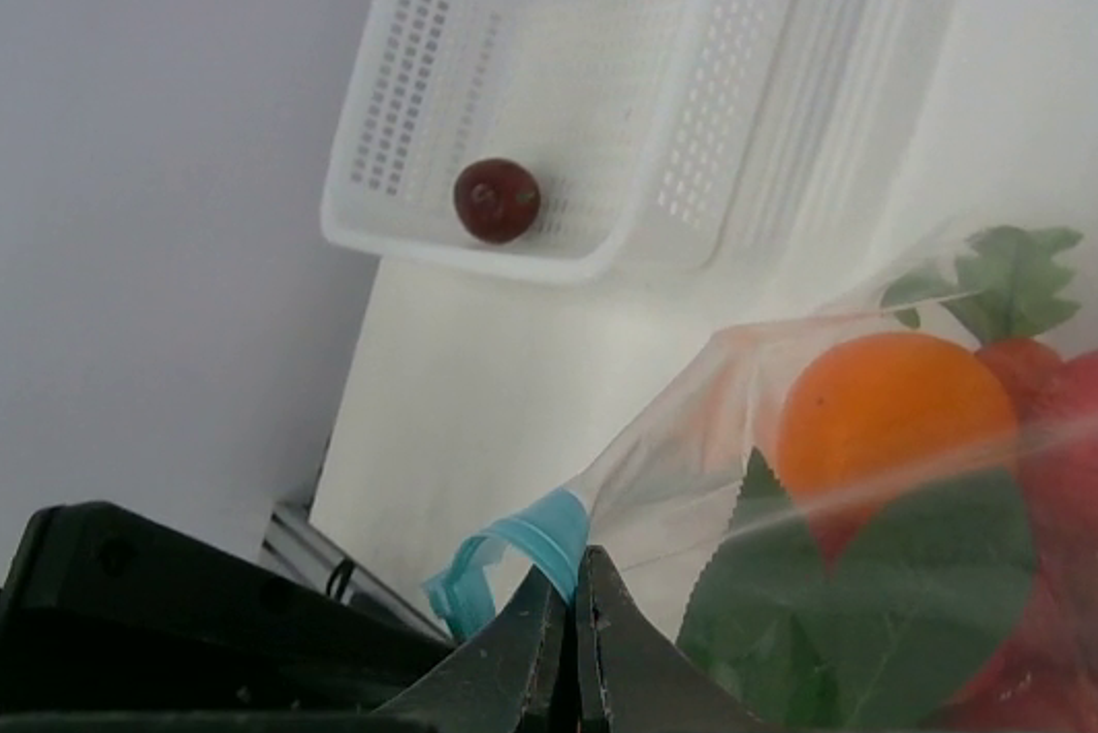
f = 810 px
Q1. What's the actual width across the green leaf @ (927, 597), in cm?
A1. ~5 cm

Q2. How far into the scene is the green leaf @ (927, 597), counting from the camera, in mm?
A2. ~228 mm

